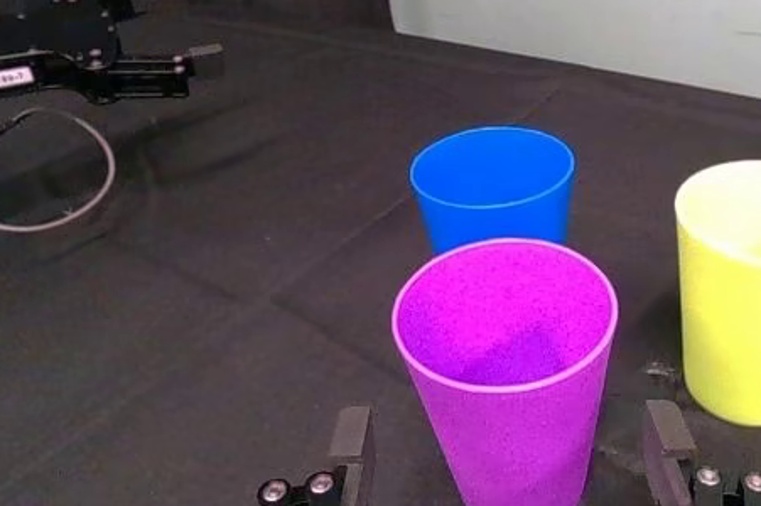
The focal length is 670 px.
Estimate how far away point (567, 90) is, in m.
0.509
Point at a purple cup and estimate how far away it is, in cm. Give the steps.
Pixel: (505, 321)
Opposite edges: (473, 243), (580, 494)
Apparent size = √((580 - 473)² + (494 - 243)²) = 273 px
Real size ≈ 8.8 cm
Distance from the camera = focal length × real size / apparent size = 670 × 8.8 / 273 = 21.6 cm
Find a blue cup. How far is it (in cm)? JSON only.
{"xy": [486, 181], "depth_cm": 29.5}
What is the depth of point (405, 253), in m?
0.354
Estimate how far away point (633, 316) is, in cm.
29.8
